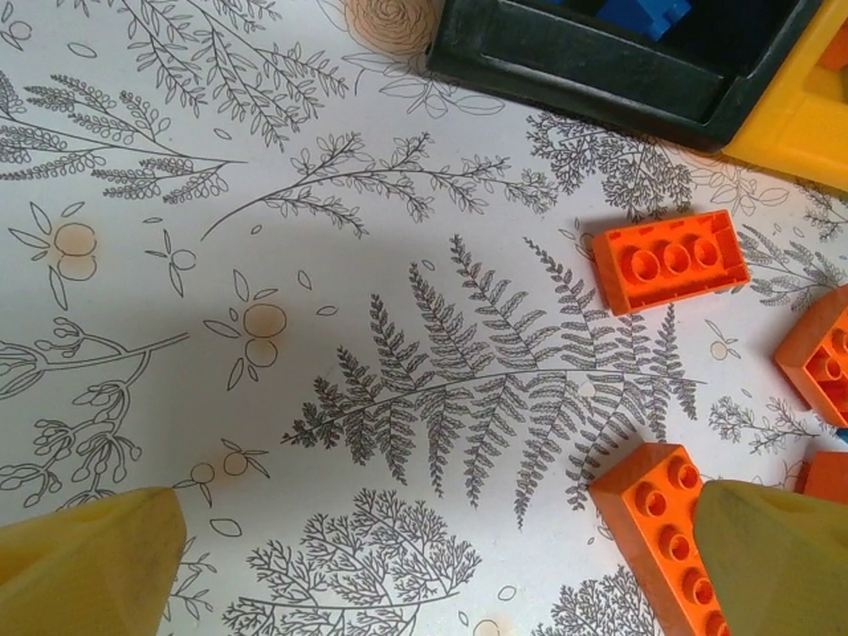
Does the orange lego at <664, 261> measure under 2 cm across? Return JSON.
=> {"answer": false}
Which way must the orange lego at <664, 261> move to reach the red-orange lego at <811, 354>, left or right? Return JSON.
=> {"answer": "right"}
